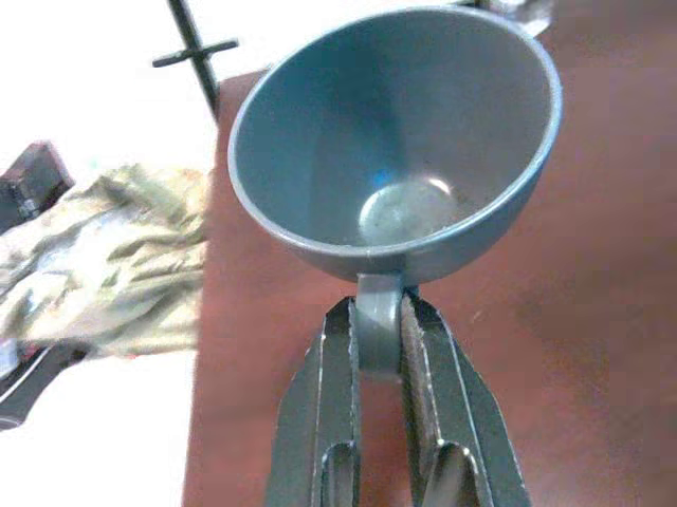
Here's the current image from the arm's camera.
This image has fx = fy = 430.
Input: Is the gap between the camera and the grey-blue cup seen at x=397, y=147 smaller than 10 cm? Return a boolean.
Output: False
Input: Find the distance between the surface at x=314, y=485 and the camera. Reply in plain English.
Output: Looks like 6.2 cm.
Input: Which is closest to the camera between the surface at x=345, y=399 and the surface at x=442, y=256? Reply in plain English.
Output: The surface at x=345, y=399 is in front.
Input: Okay, the surface at x=621, y=444 versus the surface at x=546, y=121: which one's closer to the camera? Reply in plain English.
Output: The surface at x=546, y=121, it seems.
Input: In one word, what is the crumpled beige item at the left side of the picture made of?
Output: Fabric
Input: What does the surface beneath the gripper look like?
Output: A reddish-brown tabletop
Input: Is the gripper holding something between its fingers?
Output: Yes, its two fingers are closed around part of an object.
